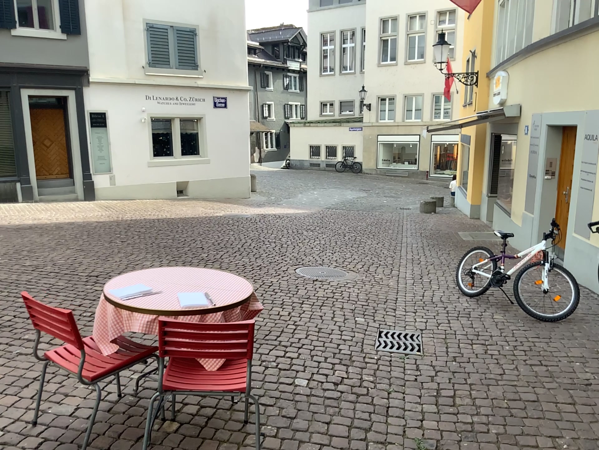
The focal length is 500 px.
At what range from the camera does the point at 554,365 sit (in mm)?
3727

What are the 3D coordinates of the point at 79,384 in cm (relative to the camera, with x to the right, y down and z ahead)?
(-133, 98, 309)

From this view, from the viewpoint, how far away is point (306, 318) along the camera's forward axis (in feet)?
15.5

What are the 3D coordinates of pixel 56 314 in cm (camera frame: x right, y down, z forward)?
(-114, 42, 238)

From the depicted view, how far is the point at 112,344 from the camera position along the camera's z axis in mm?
2512

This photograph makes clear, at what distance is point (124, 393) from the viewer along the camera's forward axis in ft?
9.99

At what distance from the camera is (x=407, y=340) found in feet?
14.0

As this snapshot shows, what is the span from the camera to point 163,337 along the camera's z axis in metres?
2.22

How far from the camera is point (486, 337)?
435 centimetres

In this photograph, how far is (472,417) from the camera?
9.69ft

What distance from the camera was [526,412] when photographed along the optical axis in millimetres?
3018

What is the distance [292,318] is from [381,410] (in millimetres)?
1779

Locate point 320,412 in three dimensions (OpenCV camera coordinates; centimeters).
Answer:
(16, 111, 297)

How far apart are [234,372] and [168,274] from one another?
89 centimetres
